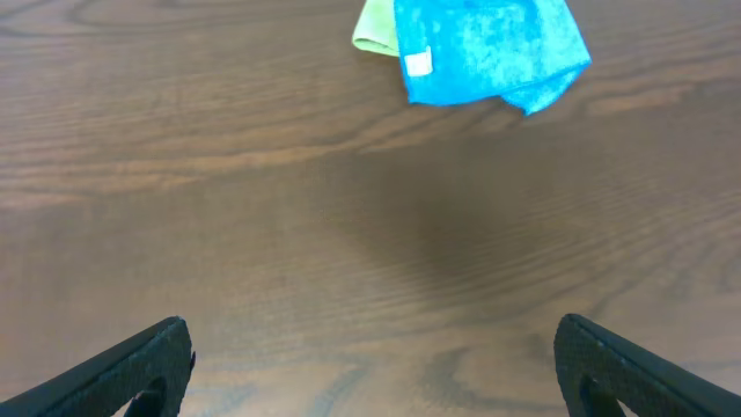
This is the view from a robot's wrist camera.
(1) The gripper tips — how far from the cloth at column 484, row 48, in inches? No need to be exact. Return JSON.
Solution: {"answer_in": 13}
